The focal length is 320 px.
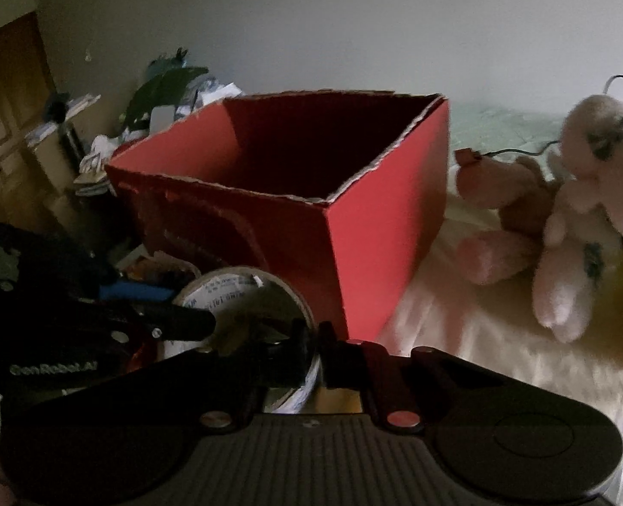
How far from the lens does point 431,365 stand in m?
0.079

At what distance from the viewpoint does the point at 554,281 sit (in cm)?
16.6

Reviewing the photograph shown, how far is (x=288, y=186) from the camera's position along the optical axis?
1.262ft

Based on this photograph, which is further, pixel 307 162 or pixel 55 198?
pixel 55 198

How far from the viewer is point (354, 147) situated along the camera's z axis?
300mm

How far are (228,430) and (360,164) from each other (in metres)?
0.291

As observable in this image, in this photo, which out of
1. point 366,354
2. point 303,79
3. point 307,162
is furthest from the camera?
point 303,79

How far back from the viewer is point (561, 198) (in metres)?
0.169

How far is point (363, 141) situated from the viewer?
0.291 meters

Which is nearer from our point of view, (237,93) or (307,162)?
(307,162)

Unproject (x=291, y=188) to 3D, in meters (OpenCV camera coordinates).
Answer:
(-0.024, -0.079, 0.384)

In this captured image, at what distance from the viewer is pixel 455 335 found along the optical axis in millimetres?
219

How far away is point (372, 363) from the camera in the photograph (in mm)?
83

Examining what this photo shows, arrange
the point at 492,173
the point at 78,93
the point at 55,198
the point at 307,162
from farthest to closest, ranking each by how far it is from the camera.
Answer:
the point at 78,93 → the point at 55,198 → the point at 307,162 → the point at 492,173

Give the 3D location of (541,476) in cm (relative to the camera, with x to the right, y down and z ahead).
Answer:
(3.8, 3.7, 3.2)

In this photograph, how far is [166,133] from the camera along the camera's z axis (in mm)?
330

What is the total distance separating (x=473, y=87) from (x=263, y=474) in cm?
69.3

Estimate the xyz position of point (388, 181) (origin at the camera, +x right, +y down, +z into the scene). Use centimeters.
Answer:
(4.3, -4.0, 17.2)

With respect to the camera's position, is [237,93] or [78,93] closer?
[237,93]

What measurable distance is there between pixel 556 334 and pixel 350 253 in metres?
0.154

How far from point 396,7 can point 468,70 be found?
0.195 meters

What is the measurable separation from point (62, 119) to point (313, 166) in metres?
1.093

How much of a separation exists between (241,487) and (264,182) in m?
0.394
